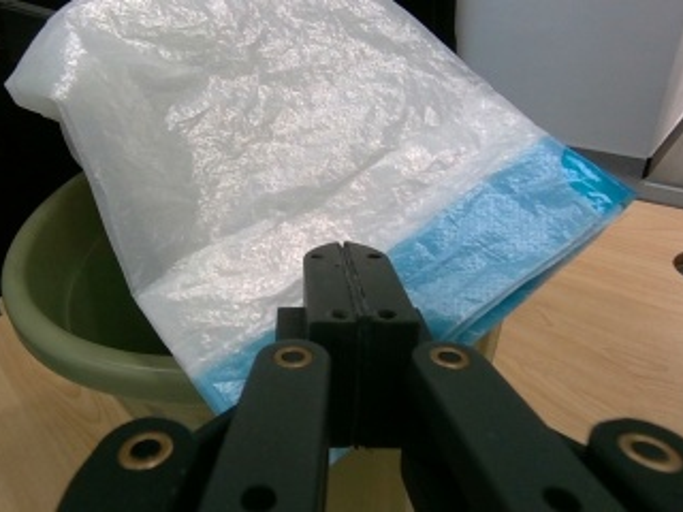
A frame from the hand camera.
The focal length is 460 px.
Not the pixel distance, the real one: how far is the point at (x=592, y=276) from the blue strip seen at (x=491, y=229)?
About 328 mm.

